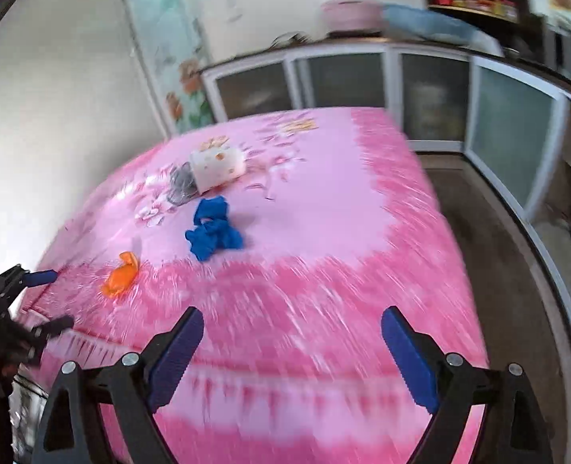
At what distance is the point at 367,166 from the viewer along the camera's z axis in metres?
0.365

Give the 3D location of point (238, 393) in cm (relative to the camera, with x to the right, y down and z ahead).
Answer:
(-3.9, 13.0, 16.5)

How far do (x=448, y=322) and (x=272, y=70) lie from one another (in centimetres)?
120.1

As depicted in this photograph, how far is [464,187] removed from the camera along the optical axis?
1.064 meters

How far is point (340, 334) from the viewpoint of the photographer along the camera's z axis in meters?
0.190

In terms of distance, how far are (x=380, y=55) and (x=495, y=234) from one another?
97.8 centimetres

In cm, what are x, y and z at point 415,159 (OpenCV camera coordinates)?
(23.2, -13.3, 38.5)

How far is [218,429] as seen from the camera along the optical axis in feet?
0.466

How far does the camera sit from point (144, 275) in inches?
11.28

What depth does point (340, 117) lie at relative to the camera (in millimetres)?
545

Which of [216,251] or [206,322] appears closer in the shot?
[206,322]

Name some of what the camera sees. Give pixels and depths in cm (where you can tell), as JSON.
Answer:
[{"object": "blue glove", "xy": [214, 233], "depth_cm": 28.7}, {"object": "pale wall", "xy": [55, 102]}, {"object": "peel", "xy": [120, 279], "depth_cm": 26.4}, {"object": "cup", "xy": [218, 168], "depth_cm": 37.2}]

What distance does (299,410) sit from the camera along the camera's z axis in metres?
0.149

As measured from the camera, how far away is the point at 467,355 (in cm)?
15.0

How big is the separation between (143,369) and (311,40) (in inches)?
69.71

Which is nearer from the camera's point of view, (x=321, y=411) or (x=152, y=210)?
(x=321, y=411)

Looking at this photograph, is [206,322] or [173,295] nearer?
[206,322]

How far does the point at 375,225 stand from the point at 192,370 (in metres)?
0.247
